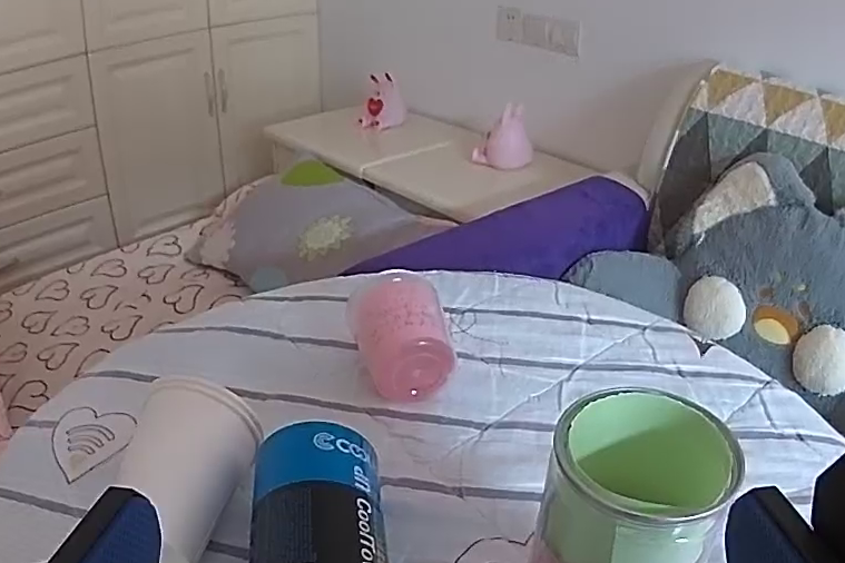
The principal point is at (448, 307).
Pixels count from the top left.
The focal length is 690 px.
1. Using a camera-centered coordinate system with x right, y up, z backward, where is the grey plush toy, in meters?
0.505, -0.009, -0.791
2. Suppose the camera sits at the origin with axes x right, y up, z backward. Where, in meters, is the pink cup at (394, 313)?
-0.028, -0.011, -0.432
